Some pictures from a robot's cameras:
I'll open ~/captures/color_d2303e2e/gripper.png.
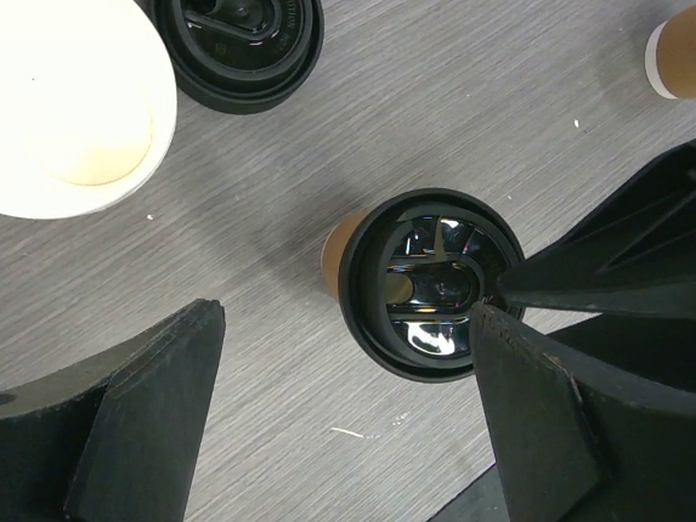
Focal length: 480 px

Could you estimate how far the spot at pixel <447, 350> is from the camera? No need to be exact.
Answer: 206 millimetres
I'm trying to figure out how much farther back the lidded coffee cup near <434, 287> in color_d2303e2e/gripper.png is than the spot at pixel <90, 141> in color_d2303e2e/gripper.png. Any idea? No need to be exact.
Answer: 45 millimetres
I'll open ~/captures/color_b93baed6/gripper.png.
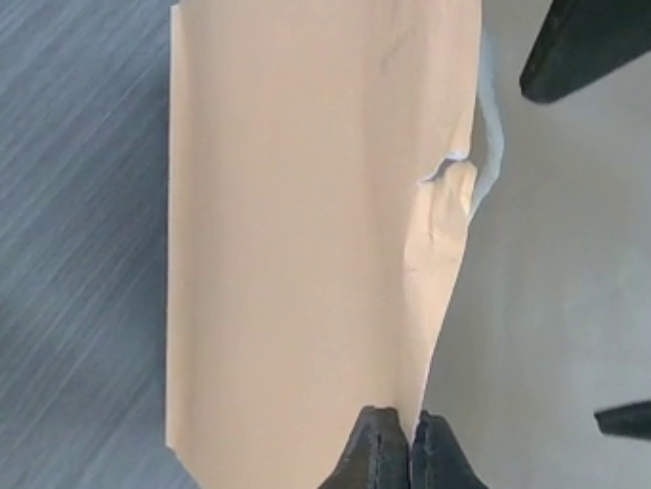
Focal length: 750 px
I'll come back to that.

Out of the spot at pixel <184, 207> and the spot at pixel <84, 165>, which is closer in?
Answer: the spot at pixel <184, 207>
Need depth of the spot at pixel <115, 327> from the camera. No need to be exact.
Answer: 401 millimetres
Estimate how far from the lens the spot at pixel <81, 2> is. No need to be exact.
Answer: 413 millimetres
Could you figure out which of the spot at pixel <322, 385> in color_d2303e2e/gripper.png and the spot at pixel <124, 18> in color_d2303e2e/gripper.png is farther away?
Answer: the spot at pixel <322, 385> in color_d2303e2e/gripper.png
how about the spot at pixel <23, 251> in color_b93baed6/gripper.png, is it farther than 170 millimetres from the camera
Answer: yes
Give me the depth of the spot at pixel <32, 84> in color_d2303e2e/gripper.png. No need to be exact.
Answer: 156 millimetres
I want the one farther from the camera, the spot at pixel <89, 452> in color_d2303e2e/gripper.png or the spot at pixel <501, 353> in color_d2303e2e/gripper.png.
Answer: the spot at pixel <501, 353> in color_d2303e2e/gripper.png
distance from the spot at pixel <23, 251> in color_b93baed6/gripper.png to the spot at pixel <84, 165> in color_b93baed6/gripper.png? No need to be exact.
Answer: 52 millimetres
